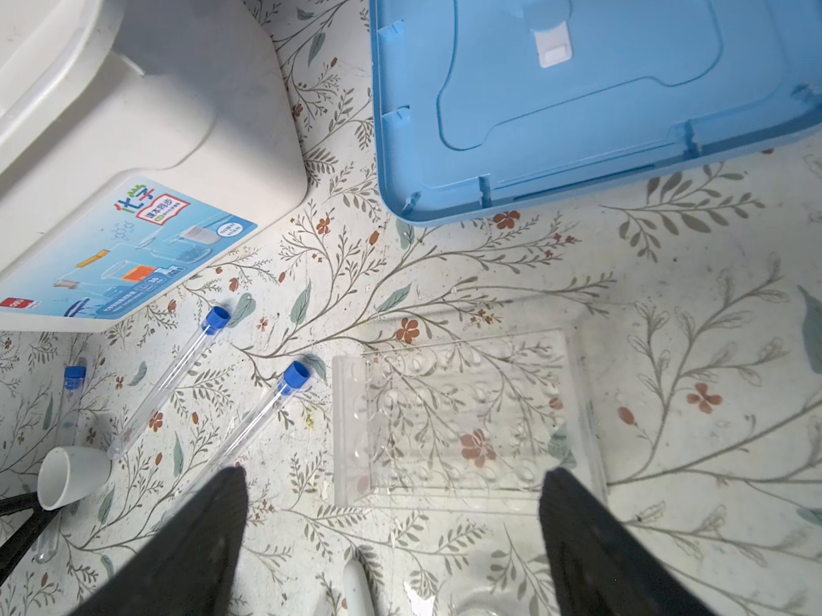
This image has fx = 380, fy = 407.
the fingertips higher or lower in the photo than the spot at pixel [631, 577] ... higher
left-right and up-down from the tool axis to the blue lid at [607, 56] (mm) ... right: 129 and up: 91
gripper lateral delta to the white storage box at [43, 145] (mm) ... left: 163
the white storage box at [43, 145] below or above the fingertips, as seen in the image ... above
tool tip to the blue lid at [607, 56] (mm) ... 248
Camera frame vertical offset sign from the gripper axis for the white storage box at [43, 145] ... up
